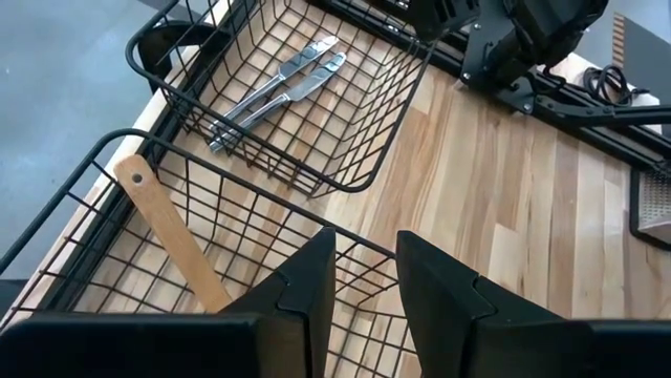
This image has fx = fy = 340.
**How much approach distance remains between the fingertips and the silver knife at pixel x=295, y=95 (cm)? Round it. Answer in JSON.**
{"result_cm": 34}

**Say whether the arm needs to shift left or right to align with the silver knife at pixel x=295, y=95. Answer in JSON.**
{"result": "left"}

